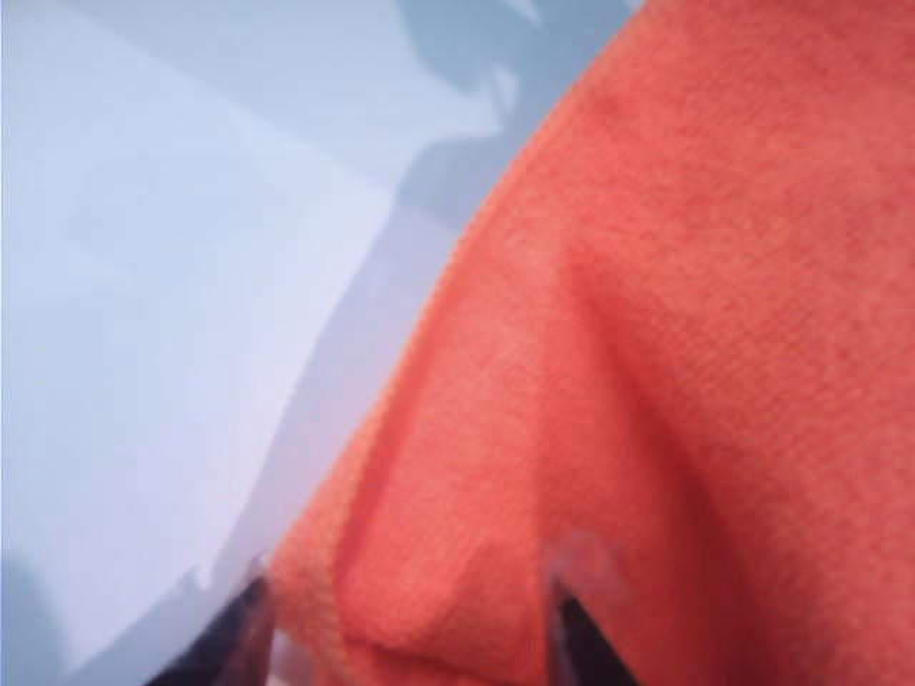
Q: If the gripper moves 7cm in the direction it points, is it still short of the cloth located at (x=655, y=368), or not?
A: No.
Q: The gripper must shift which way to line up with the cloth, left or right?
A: Right.
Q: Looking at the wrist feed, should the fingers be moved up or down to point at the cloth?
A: Up.
